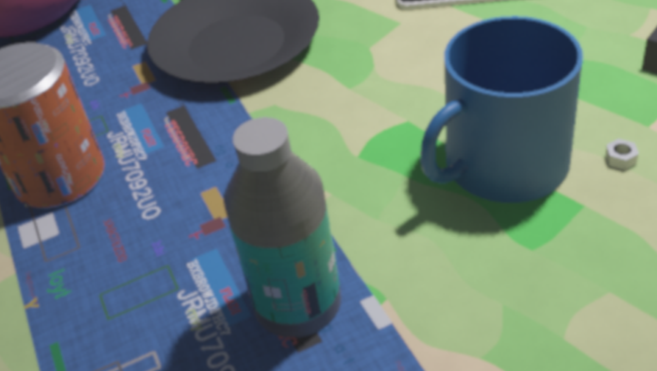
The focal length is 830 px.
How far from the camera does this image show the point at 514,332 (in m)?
0.514

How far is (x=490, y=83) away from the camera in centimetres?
62.0

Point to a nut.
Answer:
(618, 150)

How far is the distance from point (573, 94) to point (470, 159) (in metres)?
0.081

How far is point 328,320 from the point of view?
0.529 m

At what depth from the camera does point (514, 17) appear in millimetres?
580

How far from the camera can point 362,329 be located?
1.727ft

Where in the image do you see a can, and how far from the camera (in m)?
(35,123), 0.575 m

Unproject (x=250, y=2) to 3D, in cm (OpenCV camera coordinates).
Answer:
(-7.6, -17.8, 79.4)

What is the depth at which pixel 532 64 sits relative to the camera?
1.973 ft

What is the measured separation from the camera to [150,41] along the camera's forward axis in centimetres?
74.7

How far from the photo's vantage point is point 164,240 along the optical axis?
0.598 metres

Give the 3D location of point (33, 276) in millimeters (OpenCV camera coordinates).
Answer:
(-211, 65, 587)
